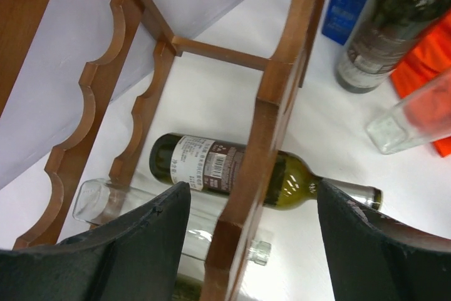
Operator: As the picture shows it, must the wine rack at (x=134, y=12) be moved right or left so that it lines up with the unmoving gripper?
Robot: right
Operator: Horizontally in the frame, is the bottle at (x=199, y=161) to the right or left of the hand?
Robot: left
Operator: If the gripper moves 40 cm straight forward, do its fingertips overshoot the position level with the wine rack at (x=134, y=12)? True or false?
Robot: True.
